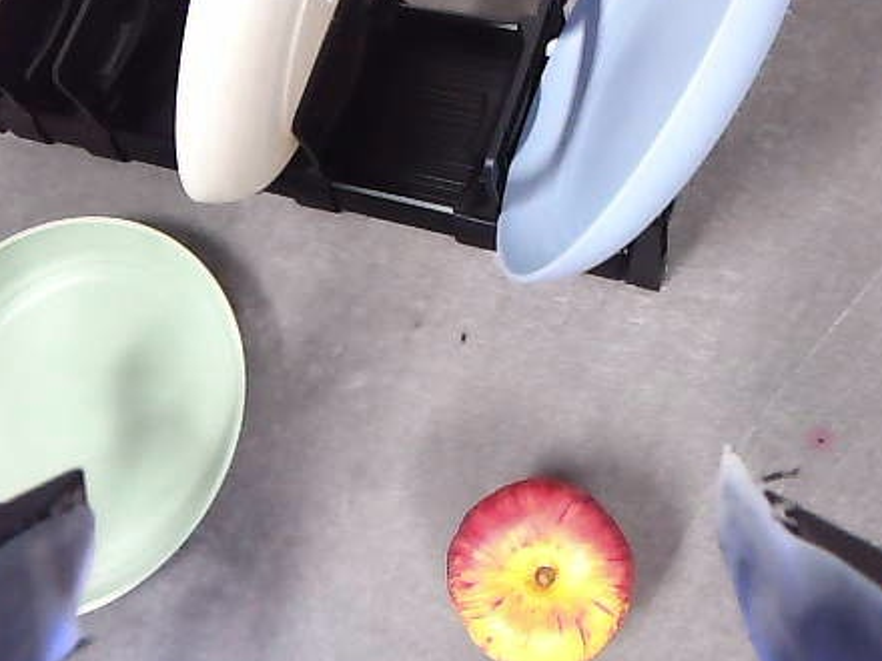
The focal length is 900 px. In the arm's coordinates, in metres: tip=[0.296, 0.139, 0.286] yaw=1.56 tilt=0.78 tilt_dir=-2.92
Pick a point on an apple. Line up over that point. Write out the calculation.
Apple: pixel (540, 577)
Spot straight below the gripper: (536, 608)
Offset right in the picture: about 0.002 m
Offset up in the picture: about 0.010 m
Picture right, in the arm's axes = (cos(yaw), sin(yaw)) = (cos(1.56), sin(1.56)) = (0.011, 1.000)
Picture up, in the arm's axes = (-sin(yaw), cos(yaw)) = (-1.000, 0.011)
Move = offset right * picture right + offset up * picture up = 0.002 * (0.011, 1.000) + 0.010 * (-1.000, 0.011) = (-0.010, 0.002) m
New position = tip + move = (0.296, 0.139) + (-0.010, 0.002) = (0.286, 0.141) m
Distance to move = sqrt((-0.010)^2 + 0.002^2) = 0.010 m
Lined up already (within 0.02 m)? 0.010 < 0.02, so yes
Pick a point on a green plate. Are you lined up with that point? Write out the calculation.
Green plate: pixel (67, 395)
Spot straight below the gripper: (536, 608)
Offset right in the picture: about -0.240 m
Offset up in the picture: about 0.109 m
Picture right, in the arm's axes = (cos(yaw), sin(yaw)) = (cos(1.56), sin(1.56)) = (0.011, 1.000)
Picture up, in the arm's axes = (-sin(yaw), cos(yaw)) = (-1.000, 0.011)
Move = offset right * picture right + offset up * picture up = -0.240 * (0.011, 1.000) + 0.109 * (-1.000, 0.011) = (-0.112, -0.239) m
New position = tip + move = (0.296, 0.139) + (-0.112, -0.239) = (0.184, -0.100) m
Distance to move = sqrt((-0.112)^2 + (-0.239)^2) = 0.264 m
Lined up (within 0.02 m)? 0.264 >= 0.02, so no
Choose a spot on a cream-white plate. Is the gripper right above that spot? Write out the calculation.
Cream-white plate: pixel (269, 15)
Spot straight below the gripper: (536, 608)
Offset right in the picture: about -0.073 m
Offset up in the picture: about 0.182 m
Picture right, in the arm's axes = (cos(yaw), sin(yaw)) = (cos(1.56), sin(1.56)) = (0.011, 1.000)
Picture up, in the arm's axes = (-sin(yaw), cos(yaw)) = (-1.000, 0.011)
Move = offset right * picture right + offset up * picture up = -0.073 * (0.011, 1.000) + 0.182 * (-1.000, 0.011) = (-0.183, -0.071) m
New position = tip + move = (0.296, 0.139) + (-0.183, -0.071) = (0.113, 0.068) m
Distance to move = sqrt((-0.183)^2 + (-0.071)^2) = 0.196 m
Lined up (within 0.02 m)? 0.196 >= 0.02, so no
